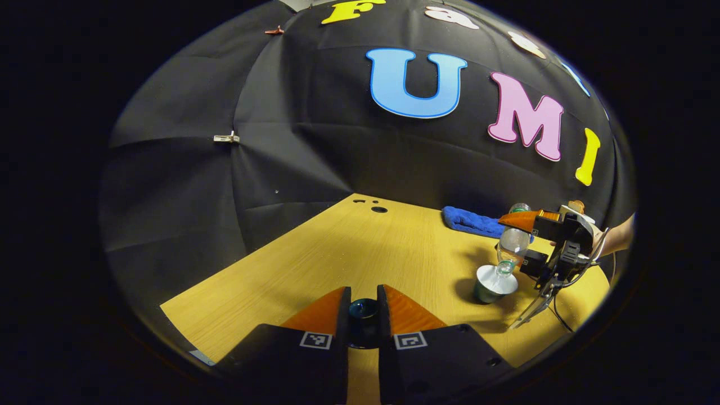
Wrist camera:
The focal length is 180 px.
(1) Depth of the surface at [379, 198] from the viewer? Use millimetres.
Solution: The camera is separated from the surface at [379, 198] by 705 millimetres.
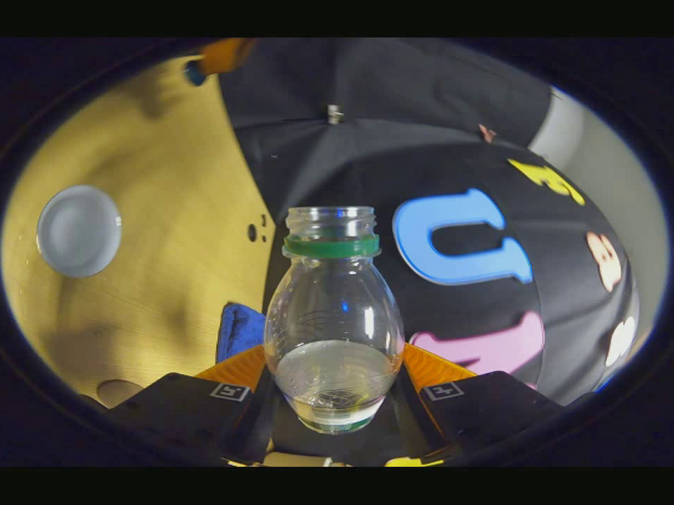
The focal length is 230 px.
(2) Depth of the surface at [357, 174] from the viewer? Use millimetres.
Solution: The camera is separated from the surface at [357, 174] by 707 millimetres.
